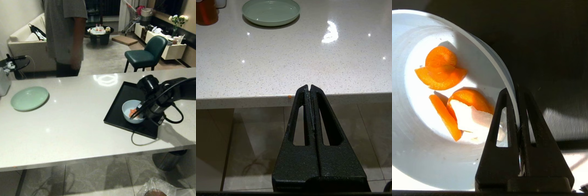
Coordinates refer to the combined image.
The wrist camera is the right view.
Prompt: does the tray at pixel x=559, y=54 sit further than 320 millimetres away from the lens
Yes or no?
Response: No

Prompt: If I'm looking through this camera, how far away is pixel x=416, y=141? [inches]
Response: 6.1 inches

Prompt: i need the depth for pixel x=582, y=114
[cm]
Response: 15.2 centimetres

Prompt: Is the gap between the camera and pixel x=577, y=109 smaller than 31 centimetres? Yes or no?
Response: Yes

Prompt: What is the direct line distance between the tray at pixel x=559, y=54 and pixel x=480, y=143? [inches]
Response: 4.1 inches

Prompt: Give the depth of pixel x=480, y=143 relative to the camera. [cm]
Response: 16.0 centimetres

